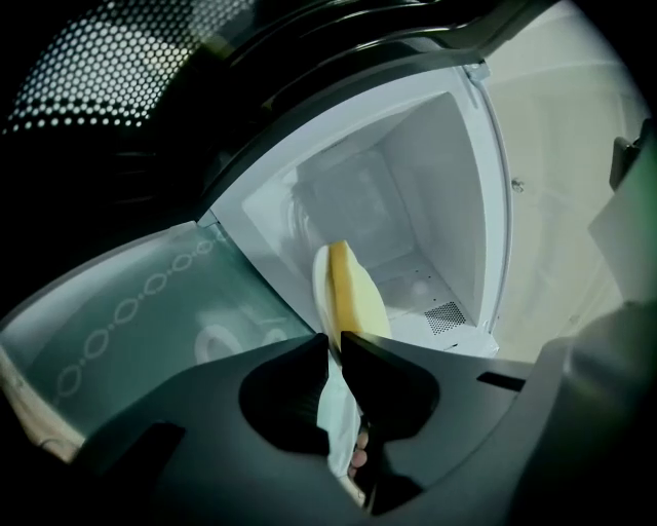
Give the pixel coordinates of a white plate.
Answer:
(320, 274)

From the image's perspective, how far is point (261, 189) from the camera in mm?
103

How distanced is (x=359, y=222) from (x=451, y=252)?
0.201 meters

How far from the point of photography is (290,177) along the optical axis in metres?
0.175

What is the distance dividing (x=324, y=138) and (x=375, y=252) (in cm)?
32.5

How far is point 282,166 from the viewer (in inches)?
3.60

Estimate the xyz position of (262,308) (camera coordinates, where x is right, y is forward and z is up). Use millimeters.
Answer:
(-67, 142, -50)

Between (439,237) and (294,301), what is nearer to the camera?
(294,301)

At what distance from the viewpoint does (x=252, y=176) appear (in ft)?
0.296

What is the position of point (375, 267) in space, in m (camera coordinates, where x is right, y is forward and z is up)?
(0.119, 0.391, -0.023)

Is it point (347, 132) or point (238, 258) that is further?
point (238, 258)

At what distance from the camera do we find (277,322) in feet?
0.500

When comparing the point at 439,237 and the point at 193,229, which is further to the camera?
the point at 439,237

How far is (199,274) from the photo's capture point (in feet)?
0.325

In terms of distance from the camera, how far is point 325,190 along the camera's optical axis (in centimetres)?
32.4

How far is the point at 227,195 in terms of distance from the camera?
0.321ft

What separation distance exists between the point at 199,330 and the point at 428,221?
0.357 m

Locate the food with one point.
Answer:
(357,292)

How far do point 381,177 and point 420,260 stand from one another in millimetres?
206
